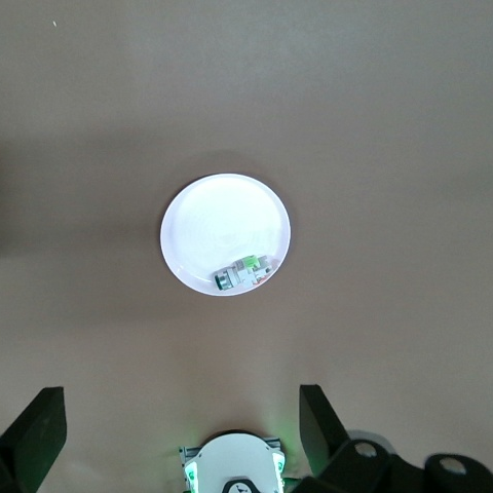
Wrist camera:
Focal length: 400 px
**To center the gripper on the plate near 225,218, go left or right? Answer in JSON.**
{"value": "right"}

**Project the fingertip-to-plate near 225,218 vector onto the approach axis: how long is it, in centimetres? Roughly is fine. Answer in JSON.**
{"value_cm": 41}

**up or down in the picture so the gripper points at the plate near 225,218
Answer in JSON.**
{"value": "up"}

